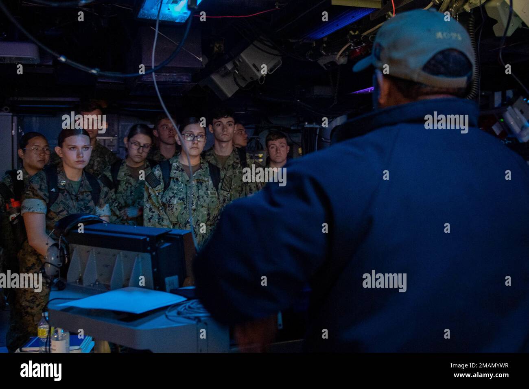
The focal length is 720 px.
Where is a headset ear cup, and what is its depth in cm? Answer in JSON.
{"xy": [63, 260], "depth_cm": 219.1}
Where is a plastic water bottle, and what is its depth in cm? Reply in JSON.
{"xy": [42, 333], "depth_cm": 238.3}
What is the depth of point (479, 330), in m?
1.530
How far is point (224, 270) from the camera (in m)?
1.487
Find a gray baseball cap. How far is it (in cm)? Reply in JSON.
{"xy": [417, 46], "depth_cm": 153.9}
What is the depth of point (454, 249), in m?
1.496
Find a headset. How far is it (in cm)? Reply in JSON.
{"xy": [62, 244], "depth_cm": 220.7}
